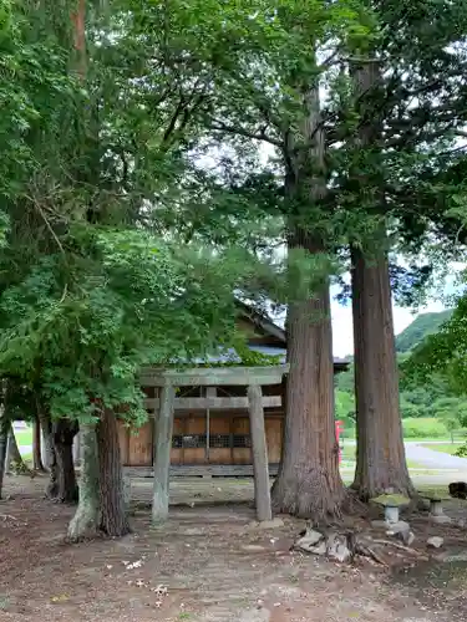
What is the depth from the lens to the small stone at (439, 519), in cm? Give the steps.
Opposite edges: (430, 519), (451, 519)
True size across the view ≈ 34.1 cm
Size in pixels = 451 - 430 = 21 px
Focal length ≈ 560 px
Depth = focal length · true size / size in pixels = 560 · 34.1 / 21 = 909.3 cm
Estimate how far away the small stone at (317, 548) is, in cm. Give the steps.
Opposite edges: (309, 547), (326, 547)
True size across the view ≈ 21.2 cm
Size in pixels = 326 - 309 = 17 px
Depth = focal length · true size / size in pixels = 560 · 21.2 / 17 = 698.4 cm
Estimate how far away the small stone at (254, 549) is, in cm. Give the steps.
Opposite edges: (241, 548), (264, 548)
True size across the view ≈ 30.0 cm
Size in pixels = 264 - 241 = 23 px
Depth = focal length · true size / size in pixels = 560 · 30.0 / 23 = 730.4 cm
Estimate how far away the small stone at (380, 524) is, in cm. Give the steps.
Opposite edges: (371, 523), (389, 525)
True size across the view ≈ 27.4 cm
Size in pixels = √((389 - 371)² + (525 - 523)²) = 18 px
Depth = focal length · true size / size in pixels = 560 · 27.4 / 18 = 852.4 cm
